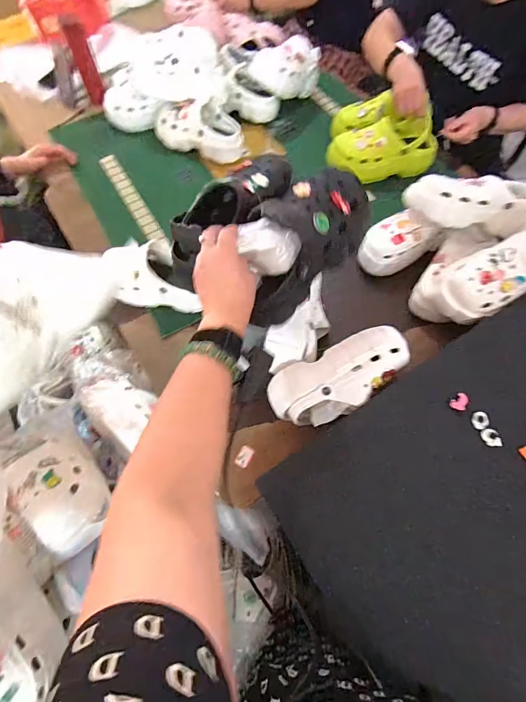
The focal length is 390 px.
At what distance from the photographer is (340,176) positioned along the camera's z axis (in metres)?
0.56

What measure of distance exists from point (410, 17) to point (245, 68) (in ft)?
1.50

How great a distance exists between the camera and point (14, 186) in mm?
1086

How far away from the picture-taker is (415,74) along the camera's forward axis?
88.8 cm

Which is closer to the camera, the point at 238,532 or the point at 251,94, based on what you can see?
the point at 238,532

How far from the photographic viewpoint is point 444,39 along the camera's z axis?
39.63 inches

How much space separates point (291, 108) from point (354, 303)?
684 millimetres

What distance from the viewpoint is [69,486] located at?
570 mm

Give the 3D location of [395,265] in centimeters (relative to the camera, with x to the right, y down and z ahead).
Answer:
(28.0, -18.2, 81.8)

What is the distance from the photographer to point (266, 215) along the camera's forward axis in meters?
0.48

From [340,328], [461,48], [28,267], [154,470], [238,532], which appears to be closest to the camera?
[154,470]

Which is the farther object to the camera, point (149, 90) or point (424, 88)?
point (149, 90)

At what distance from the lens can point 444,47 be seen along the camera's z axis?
3.330ft

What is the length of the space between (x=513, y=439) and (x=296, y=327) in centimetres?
38.4

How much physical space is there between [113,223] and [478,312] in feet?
3.28

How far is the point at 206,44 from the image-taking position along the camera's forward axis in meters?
1.04

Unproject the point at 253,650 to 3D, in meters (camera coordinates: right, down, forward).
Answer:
(-0.014, 0.434, 0.559)

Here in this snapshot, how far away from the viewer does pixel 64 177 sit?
1.07 meters

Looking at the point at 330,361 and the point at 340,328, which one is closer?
the point at 330,361

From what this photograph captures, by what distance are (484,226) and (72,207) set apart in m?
1.06

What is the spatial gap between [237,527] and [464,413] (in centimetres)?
46.0

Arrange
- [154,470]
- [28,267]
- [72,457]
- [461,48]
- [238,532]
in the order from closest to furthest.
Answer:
[154,470], [28,267], [72,457], [238,532], [461,48]

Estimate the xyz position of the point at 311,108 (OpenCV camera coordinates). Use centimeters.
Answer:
(14.1, -69.9, 111.1)
